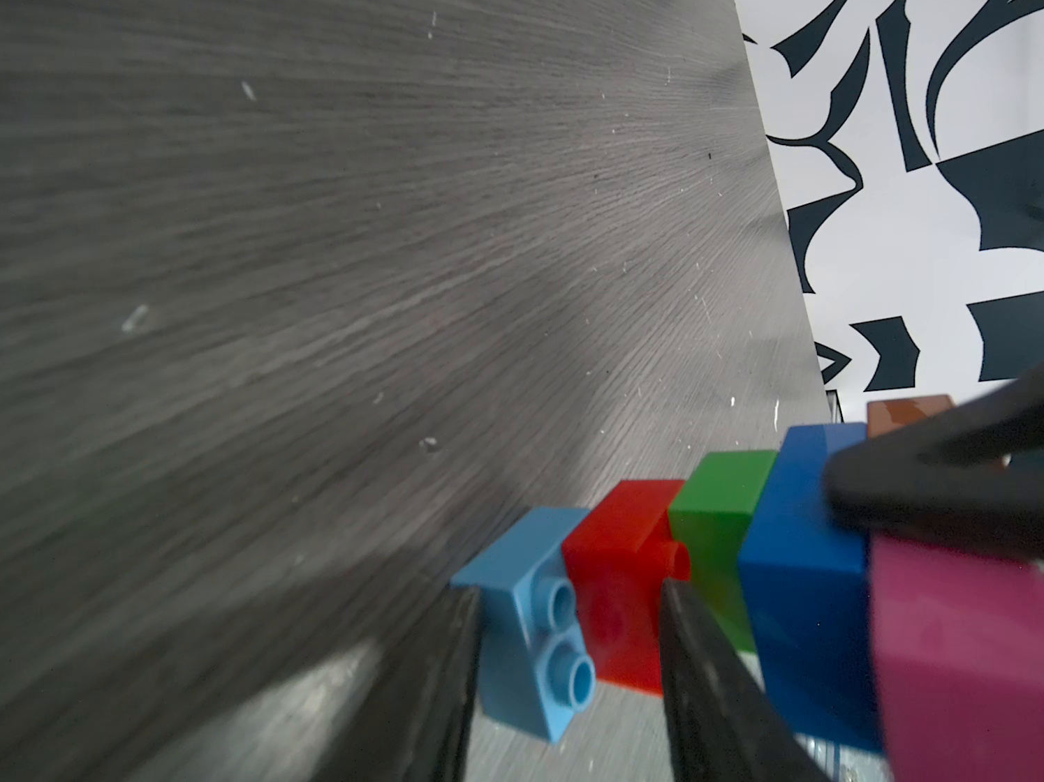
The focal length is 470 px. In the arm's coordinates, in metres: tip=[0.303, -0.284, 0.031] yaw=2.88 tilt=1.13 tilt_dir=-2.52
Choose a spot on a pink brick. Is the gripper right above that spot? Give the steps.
Pink brick: at (1005, 696)
Spot straight below the gripper: (554, 616)
Error right in the picture ≈ -0.011 m (as if seen from straight overhead; perspective puts the point's pixel right of the landing spot)
Error up in the picture ≈ 0.001 m
Picture right, in the arm's axes = (cos(yaw), sin(yaw)) = (cos(2.88), sin(2.88)) = (-0.966, 0.259)
Picture up, in the arm's axes = (-sin(yaw), cos(yaw)) = (-0.259, -0.966)
Move = error right × picture right + error up × picture up = -0.011 × (-0.966, 0.259) + 0.001 × (-0.259, -0.966) = (0.010, -0.004) m
New position = tip + move = (0.303, -0.284) + (0.010, -0.004) = (0.313, -0.288) m
Length of the move = √(0.010² + (-0.004)²) = 0.011 m
Lined up (within 0.02 m)? 0.011 < 0.02, so yes
